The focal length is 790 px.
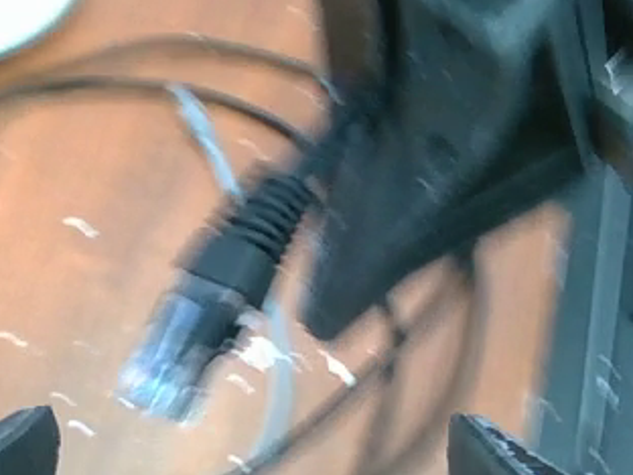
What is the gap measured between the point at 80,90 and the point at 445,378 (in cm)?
30.9

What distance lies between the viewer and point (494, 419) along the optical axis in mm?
439

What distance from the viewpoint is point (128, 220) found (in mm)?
487

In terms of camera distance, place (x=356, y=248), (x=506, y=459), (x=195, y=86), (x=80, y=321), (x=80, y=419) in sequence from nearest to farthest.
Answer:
(x=506, y=459) < (x=356, y=248) < (x=80, y=419) < (x=80, y=321) < (x=195, y=86)

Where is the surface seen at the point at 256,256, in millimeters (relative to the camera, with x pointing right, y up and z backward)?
(-10, -3, -128)

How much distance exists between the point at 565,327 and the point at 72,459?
294 millimetres

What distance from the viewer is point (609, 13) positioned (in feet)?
0.440

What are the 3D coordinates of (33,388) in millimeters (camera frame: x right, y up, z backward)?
(-155, -83, -422)

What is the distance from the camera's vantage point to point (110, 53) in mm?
562

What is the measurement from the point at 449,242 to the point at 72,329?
30.3 centimetres

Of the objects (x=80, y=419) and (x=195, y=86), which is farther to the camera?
(x=195, y=86)

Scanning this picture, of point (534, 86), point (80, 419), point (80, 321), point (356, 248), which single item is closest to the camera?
point (534, 86)

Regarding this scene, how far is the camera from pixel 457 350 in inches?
18.11

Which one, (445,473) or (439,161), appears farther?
(445,473)

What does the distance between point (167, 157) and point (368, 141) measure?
369 millimetres

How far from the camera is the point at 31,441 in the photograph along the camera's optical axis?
0.424ft

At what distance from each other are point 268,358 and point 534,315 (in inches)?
6.43

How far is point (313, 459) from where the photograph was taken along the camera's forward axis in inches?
16.35

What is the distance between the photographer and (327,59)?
16.7 centimetres

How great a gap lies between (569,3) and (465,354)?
14.07 inches

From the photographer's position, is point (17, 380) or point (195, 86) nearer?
point (17, 380)

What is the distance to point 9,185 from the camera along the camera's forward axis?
0.493 meters

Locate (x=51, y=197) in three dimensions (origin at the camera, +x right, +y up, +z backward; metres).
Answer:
(-0.165, 0.024, -0.491)
